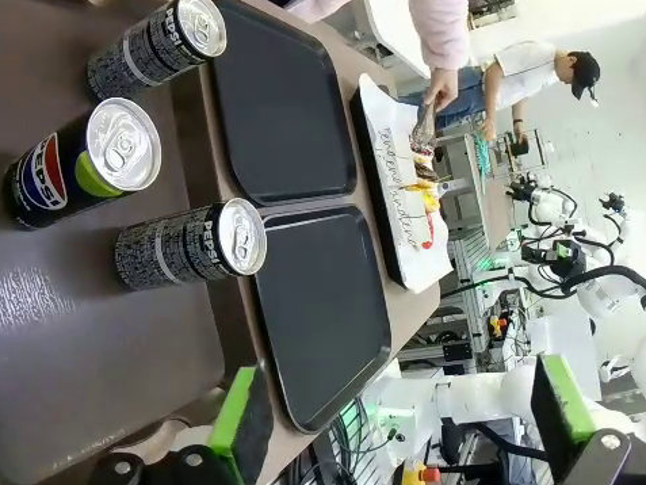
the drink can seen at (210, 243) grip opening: 47 mm
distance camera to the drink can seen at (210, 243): 295 mm
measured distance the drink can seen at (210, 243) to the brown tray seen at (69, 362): 135 mm
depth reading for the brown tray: 283 mm
